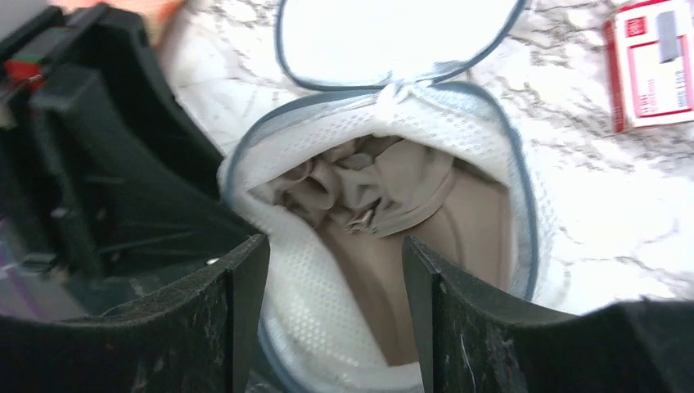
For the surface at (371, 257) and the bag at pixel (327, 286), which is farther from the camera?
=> The surface at (371, 257)
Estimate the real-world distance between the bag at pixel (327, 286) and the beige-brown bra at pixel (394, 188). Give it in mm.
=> Approx. 68 millimeters
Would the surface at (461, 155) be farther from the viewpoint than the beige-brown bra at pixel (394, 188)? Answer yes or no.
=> No
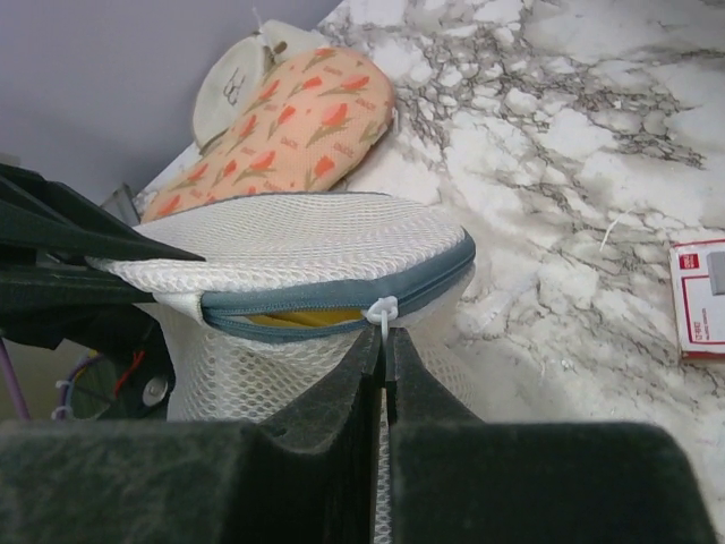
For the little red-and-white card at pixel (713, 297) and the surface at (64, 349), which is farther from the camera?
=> The surface at (64, 349)
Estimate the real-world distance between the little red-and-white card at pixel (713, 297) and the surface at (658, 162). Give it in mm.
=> Approx. 117 millimeters
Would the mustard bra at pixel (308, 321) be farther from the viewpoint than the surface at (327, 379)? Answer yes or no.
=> Yes
